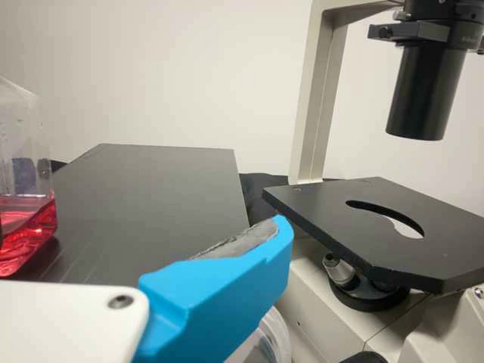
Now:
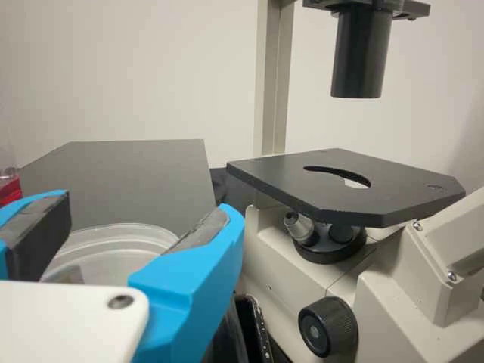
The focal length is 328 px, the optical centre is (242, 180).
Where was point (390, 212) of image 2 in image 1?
[451, 277]
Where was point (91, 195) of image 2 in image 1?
[124, 214]
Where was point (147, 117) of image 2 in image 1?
[177, 119]
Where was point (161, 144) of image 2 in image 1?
[192, 153]
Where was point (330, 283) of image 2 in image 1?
[370, 335]
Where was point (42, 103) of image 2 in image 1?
[77, 98]
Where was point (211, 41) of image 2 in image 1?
[247, 46]
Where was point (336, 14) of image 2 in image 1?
[401, 47]
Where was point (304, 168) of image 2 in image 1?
[347, 203]
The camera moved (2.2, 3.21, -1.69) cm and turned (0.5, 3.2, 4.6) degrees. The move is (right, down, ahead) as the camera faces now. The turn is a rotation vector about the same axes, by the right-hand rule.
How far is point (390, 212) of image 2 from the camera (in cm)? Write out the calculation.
Same point in image 1: (451, 277)
Lens distortion: small
Without the rotation = (451, 277) rotated by (-0.5, -3.2, -4.6) degrees = (433, 261)
Parallax in y = 261 - 212 = 49 px
Pixels from centre = 261 - 180 = 81 px
Depth = (focal length × move down - pixels from centre × move ahead) / parallax = (328 × 3.21 - 81 × (-1.69)) / 49 = (1052.88 - (-136.89)) / 49 = 1189.77 / 49 = 24.3 cm
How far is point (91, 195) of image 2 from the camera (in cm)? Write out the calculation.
Same point in image 1: (124, 214)
Lens distortion: small
Without the rotation = (124, 214) rotated by (-0.5, -3.2, -4.6) degrees = (106, 228)
Parallax in y = 228 - 195 = 33 px
Pixels from centre = 228 - 180 = 48 px
Depth = (focal length × move down - pixels from centre × move ahead) / parallax = (328 × 3.21 - 48 × (-1.69)) / 33 = (1052.88 - (-81.12)) / 33 = 1134 / 33 = 34.4 cm
